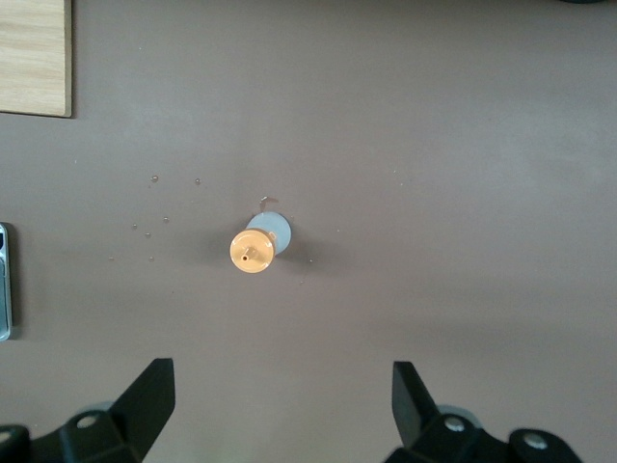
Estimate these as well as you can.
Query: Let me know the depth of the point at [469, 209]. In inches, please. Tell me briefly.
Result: Somewhere near 23.4in.
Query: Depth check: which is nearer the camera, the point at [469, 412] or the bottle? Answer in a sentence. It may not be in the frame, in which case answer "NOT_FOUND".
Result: The bottle is closer.
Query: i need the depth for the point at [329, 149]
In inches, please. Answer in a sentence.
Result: The camera is 23.0in from the point at [329, 149].
